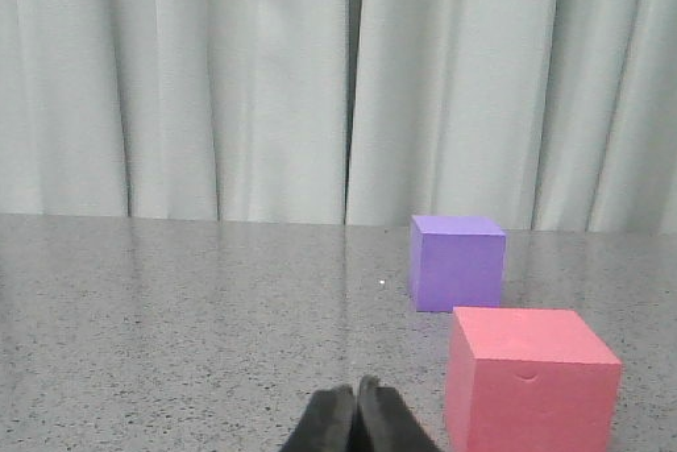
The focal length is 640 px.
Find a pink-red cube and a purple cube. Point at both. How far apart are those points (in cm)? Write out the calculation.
Pink-red cube: pixel (532, 377), depth: about 26.1 cm
Purple cube: pixel (456, 252), depth: about 46.0 cm
Offset in the image plane: about 6.0 cm
Depth offset = 46.0 - 26.1 = 19.9 cm
Total distance = sqrt(offset in the image plane^2 + depth offset^2) = sqrt(6.0^2 + 19.9^2) = 20.8 cm
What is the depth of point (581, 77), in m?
0.682
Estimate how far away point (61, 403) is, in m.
0.332
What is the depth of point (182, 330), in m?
0.427
